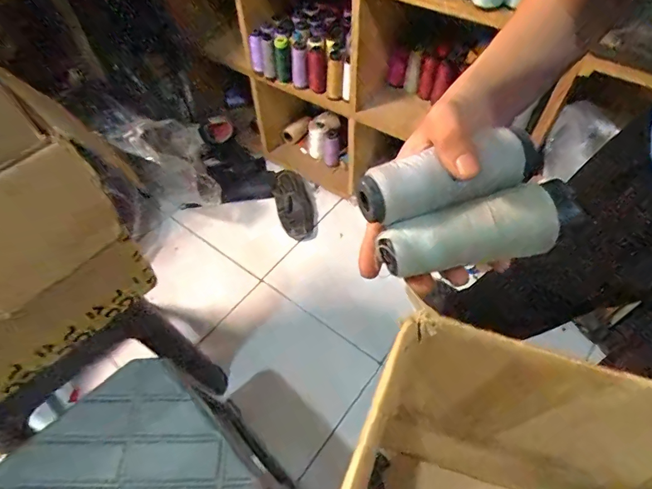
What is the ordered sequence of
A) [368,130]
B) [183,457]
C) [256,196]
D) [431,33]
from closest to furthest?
[183,457], [431,33], [368,130], [256,196]

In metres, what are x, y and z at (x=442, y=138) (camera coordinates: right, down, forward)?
(0.071, -0.064, 0.251)

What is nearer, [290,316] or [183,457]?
[183,457]

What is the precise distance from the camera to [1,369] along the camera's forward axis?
0.519 metres

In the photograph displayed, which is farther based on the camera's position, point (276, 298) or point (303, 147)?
point (303, 147)

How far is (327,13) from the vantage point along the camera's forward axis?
110.9 cm

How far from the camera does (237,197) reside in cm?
138.7

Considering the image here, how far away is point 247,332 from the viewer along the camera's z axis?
1.096m

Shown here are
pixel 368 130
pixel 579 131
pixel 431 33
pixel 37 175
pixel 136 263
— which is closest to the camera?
pixel 37 175

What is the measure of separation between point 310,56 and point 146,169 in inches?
20.96

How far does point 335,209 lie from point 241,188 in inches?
12.83

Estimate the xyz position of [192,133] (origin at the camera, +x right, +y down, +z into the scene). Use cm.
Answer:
(-45.8, -37.9, 142.3)

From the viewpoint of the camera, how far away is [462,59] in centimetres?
100.7

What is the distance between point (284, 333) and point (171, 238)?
21.62 inches

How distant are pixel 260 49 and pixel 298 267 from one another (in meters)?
0.609

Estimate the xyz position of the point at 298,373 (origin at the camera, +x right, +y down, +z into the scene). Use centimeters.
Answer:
(-6.8, 32.1, 102.9)

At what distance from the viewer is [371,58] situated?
986 millimetres

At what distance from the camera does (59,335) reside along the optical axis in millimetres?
550

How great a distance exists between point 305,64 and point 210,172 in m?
0.516

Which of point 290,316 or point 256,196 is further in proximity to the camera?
point 256,196

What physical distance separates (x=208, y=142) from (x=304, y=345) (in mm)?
889

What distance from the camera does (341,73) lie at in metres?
1.053

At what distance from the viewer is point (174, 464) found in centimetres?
49.0
